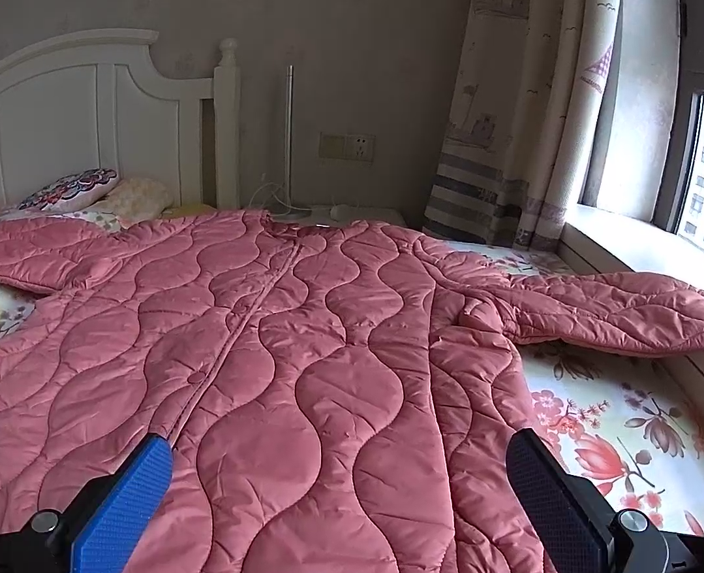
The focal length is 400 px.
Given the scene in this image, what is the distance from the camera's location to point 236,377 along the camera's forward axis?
0.937 ft

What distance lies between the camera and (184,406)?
0.252 m

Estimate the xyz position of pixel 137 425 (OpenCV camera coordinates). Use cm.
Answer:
(-14.4, 9.1, 23.1)

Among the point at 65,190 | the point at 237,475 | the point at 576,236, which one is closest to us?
the point at 237,475

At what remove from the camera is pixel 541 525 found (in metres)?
0.077

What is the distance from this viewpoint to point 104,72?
3.434 ft

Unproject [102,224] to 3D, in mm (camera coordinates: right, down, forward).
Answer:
(-437, -119, 608)

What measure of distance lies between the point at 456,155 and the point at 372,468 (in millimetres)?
929

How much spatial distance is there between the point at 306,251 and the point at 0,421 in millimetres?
409

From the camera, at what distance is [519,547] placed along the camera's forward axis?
17.1 centimetres

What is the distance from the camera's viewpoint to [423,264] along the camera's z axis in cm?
50.4

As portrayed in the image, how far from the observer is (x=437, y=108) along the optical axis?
120.2 cm

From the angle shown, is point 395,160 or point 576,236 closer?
point 576,236

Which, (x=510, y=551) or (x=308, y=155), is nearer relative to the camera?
(x=510, y=551)

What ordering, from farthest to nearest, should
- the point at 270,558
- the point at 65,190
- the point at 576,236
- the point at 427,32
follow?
1. the point at 427,32
2. the point at 65,190
3. the point at 576,236
4. the point at 270,558

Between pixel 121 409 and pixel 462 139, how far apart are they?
0.972m

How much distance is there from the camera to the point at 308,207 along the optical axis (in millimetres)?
1260

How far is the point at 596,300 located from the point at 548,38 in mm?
584

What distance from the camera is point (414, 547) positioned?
173 mm

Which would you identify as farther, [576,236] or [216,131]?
[216,131]

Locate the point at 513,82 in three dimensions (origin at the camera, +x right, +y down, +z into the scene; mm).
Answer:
(396, -507, 841)

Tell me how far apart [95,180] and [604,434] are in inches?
50.85

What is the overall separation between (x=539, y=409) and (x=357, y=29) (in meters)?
1.203
